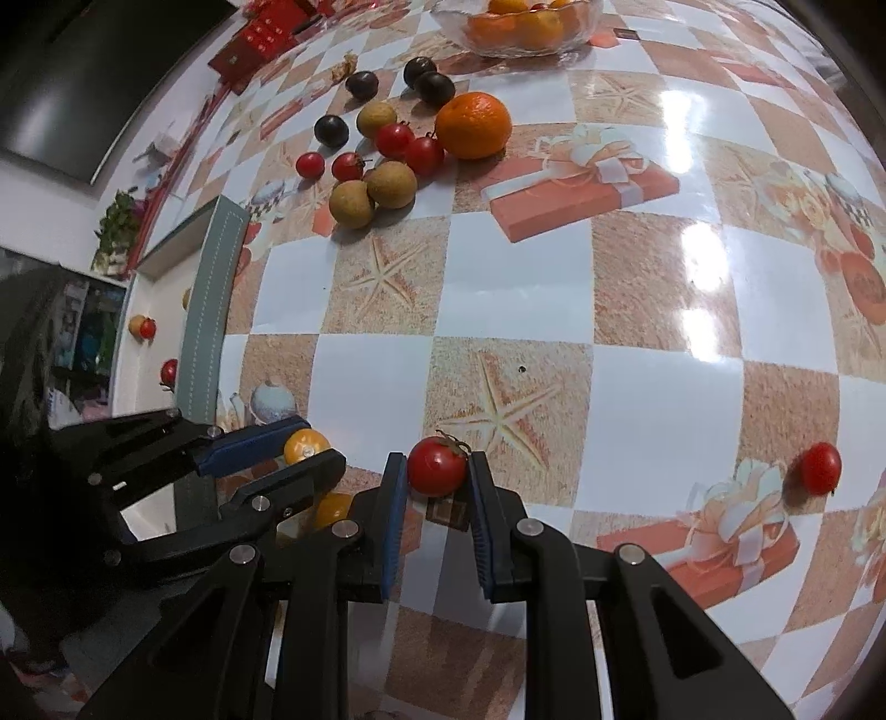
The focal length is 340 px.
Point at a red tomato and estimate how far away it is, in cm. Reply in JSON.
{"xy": [437, 465], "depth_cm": 11.6}
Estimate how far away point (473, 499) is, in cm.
9.6
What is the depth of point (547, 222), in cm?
13.4
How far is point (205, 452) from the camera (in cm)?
12.0
